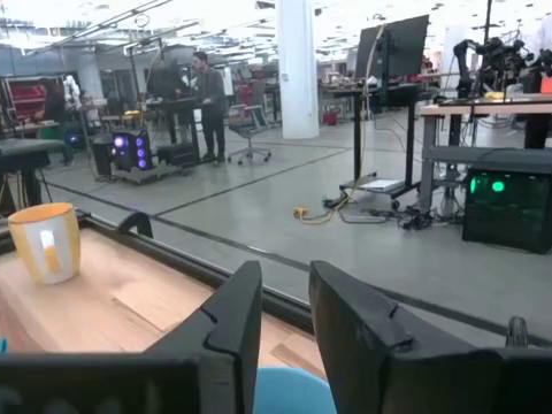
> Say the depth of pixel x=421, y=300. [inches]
73.4 inches
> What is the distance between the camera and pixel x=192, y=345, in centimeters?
5.9 centimeters
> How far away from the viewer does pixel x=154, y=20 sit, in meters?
4.919 meters
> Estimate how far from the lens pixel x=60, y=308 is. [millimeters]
450 millimeters
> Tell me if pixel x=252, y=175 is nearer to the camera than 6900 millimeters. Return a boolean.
true
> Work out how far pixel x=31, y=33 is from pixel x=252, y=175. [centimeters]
332.7 centimeters
